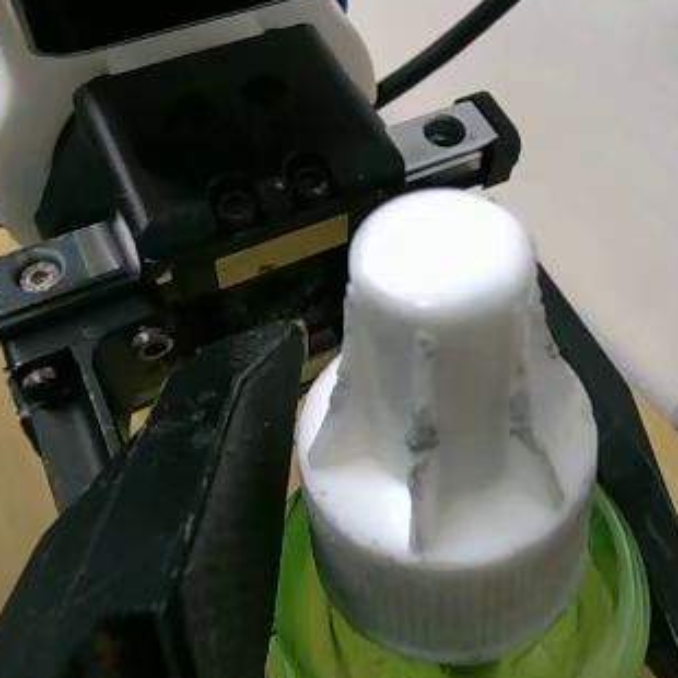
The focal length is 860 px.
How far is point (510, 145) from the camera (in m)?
0.14
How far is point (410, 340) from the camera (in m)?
0.07
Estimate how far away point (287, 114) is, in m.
0.12
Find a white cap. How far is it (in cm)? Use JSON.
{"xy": [447, 431], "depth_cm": 7.5}
